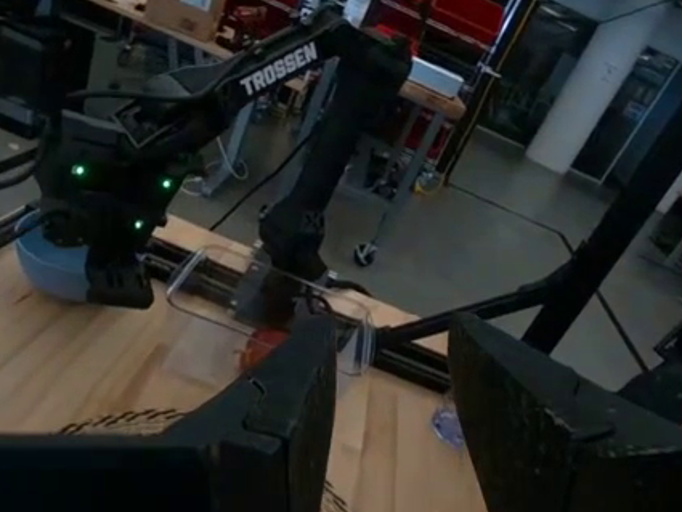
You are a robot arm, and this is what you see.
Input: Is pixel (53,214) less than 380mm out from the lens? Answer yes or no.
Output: No
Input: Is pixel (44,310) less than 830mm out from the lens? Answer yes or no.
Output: Yes
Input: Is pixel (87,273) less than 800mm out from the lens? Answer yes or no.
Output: Yes
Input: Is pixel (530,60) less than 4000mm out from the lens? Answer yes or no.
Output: No
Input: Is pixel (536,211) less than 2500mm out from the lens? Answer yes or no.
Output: No
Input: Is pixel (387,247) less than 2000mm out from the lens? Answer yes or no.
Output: No
